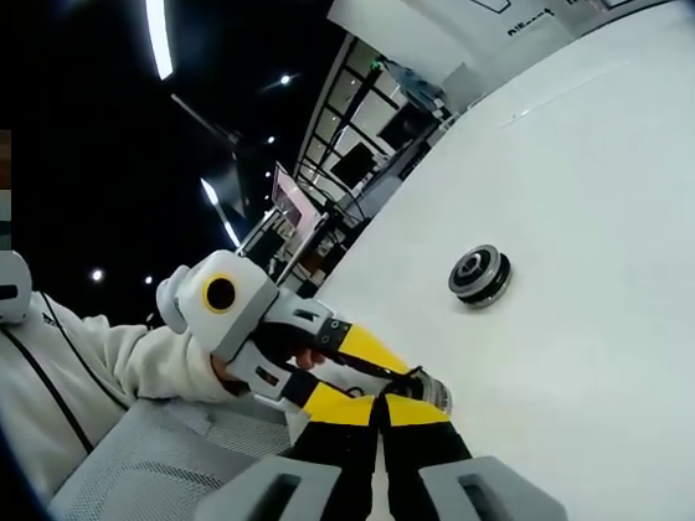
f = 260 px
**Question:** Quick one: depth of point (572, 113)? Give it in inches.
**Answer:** approx. 7.3 inches

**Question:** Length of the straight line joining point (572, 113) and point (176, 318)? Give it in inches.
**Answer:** approx. 17.8 inches

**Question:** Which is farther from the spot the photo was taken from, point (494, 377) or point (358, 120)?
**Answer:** point (358, 120)

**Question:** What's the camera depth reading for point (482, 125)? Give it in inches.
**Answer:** approx. 19.9 inches

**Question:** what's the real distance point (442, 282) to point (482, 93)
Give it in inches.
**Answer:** approx. 90.4 inches

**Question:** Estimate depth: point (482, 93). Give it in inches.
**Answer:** approx. 66.2 inches

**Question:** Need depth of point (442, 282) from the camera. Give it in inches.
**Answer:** approx. 8.6 inches

